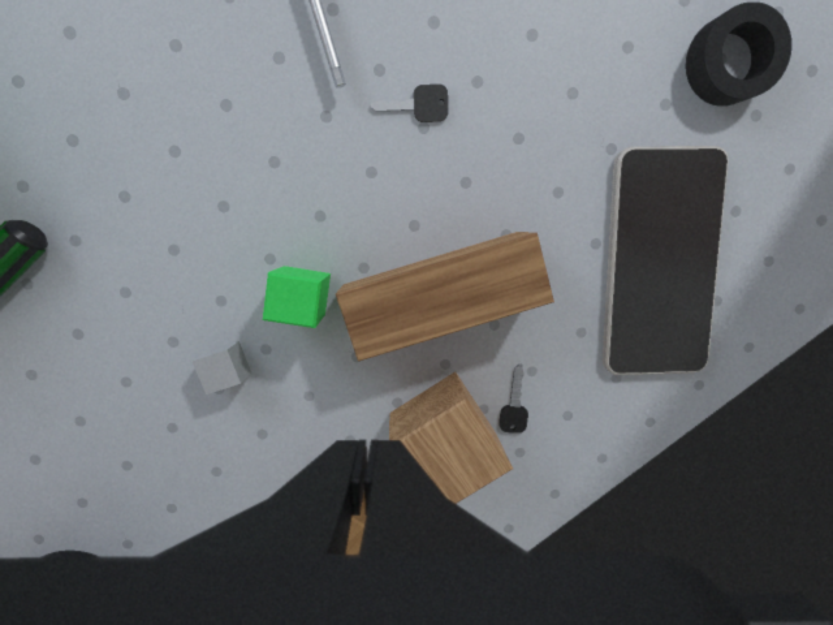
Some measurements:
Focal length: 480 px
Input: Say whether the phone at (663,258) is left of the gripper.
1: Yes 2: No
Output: 2
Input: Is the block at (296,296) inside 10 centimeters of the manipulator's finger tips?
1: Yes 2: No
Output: 2
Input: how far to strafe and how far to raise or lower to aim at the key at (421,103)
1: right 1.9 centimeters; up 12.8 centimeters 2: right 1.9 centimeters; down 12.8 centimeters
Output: 1
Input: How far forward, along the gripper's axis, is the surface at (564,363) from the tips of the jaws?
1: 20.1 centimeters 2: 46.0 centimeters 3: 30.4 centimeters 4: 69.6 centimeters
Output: 1
